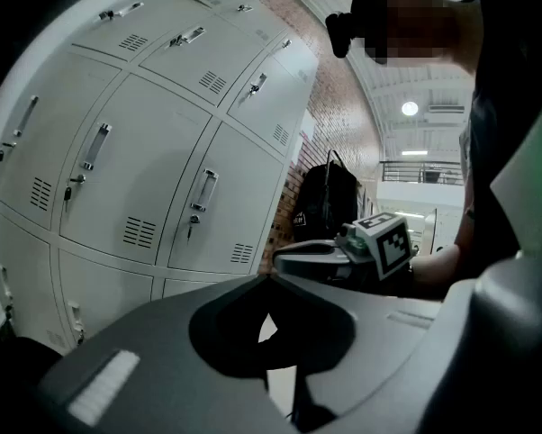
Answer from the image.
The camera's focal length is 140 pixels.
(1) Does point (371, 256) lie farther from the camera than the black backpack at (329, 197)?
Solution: No
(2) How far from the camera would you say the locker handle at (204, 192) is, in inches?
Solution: 12.8 inches, roughly.
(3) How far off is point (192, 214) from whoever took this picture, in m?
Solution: It's roughly 0.312 meters from the lens.
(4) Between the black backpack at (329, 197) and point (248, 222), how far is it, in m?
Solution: approx 0.926 meters
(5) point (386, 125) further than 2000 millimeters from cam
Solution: Yes
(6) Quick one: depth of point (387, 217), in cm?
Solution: It's roughly 15.3 centimeters from the lens.
